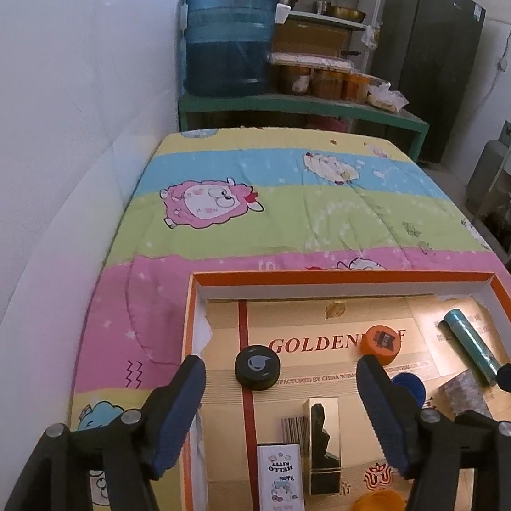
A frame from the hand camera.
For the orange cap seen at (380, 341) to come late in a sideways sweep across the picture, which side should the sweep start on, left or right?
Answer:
left
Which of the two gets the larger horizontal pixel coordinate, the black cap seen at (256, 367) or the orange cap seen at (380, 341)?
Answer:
the orange cap
